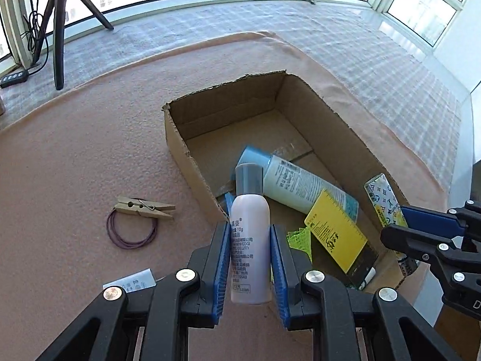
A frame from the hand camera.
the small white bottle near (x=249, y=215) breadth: 18 millimetres
